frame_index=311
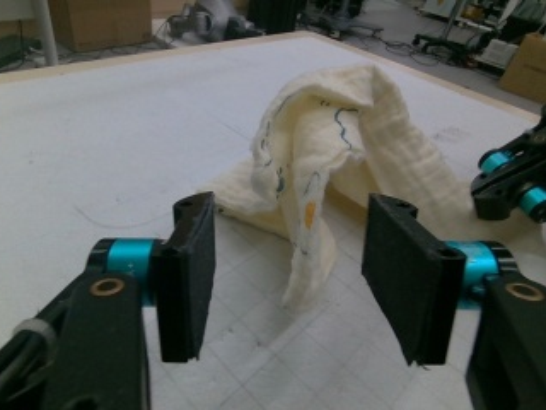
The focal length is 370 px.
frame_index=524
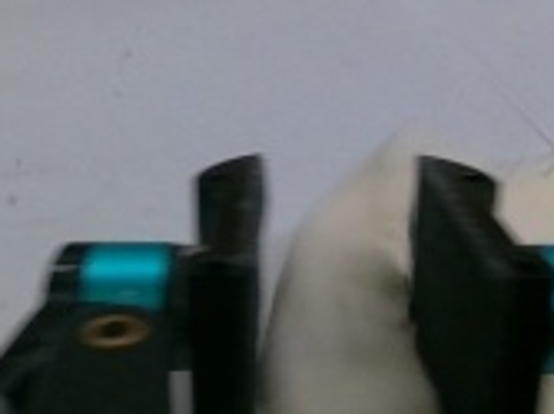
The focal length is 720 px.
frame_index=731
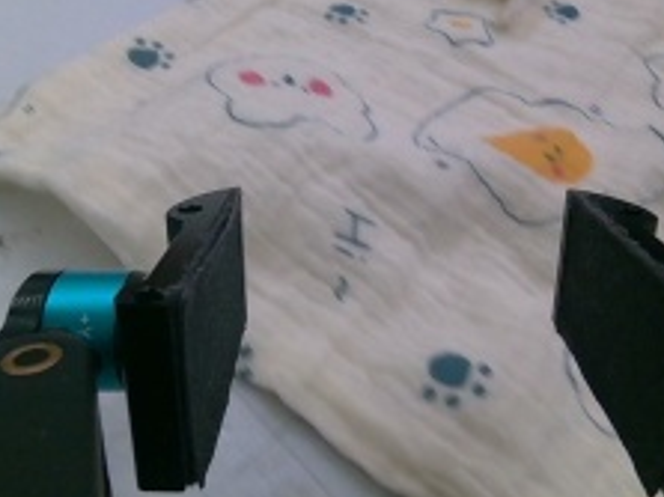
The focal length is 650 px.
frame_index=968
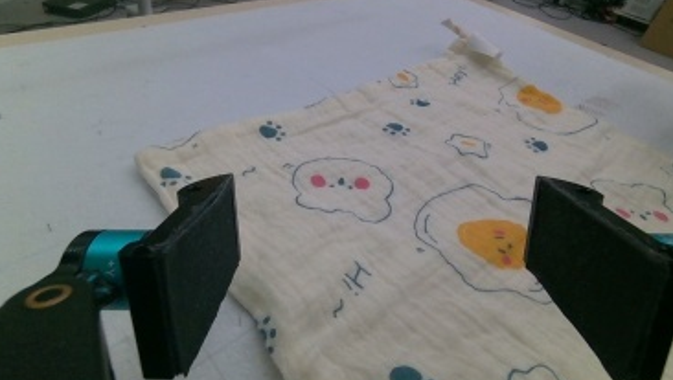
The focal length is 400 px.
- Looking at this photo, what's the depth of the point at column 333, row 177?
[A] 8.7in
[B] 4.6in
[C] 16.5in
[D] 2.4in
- A
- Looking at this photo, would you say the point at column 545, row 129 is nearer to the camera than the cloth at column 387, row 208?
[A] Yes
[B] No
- B
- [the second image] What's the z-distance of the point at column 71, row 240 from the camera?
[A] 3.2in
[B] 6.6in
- B
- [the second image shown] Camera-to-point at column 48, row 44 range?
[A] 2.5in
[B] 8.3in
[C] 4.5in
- B
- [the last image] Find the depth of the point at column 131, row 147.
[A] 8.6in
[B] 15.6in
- A
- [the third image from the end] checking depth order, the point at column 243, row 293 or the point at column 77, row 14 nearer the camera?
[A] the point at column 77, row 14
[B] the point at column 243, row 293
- B
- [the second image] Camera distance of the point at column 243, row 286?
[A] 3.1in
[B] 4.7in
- A
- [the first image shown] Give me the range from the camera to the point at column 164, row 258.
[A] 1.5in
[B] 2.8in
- B
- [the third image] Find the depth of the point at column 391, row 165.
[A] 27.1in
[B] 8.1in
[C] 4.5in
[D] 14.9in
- B
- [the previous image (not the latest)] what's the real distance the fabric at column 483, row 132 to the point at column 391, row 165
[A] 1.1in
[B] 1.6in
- B
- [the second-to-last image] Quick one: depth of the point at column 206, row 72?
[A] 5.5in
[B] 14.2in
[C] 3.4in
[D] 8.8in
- D
